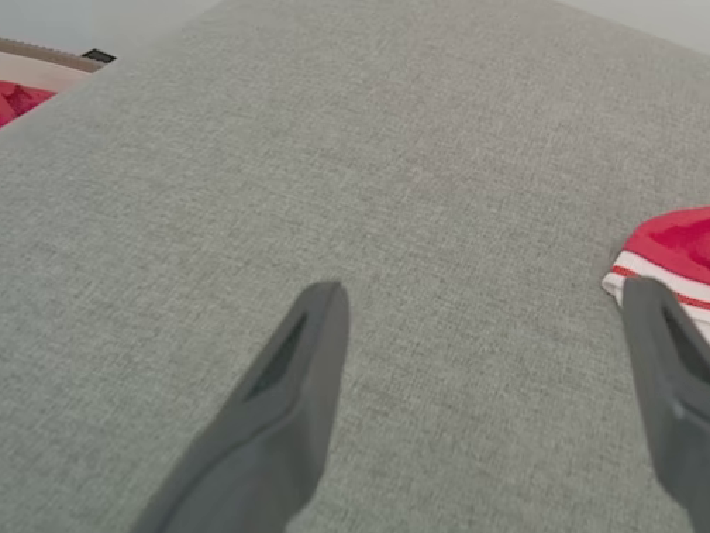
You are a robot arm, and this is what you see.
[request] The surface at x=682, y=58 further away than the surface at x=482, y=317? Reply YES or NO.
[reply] YES
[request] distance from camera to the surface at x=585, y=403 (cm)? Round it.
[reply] 22
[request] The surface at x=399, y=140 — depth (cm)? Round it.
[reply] 30
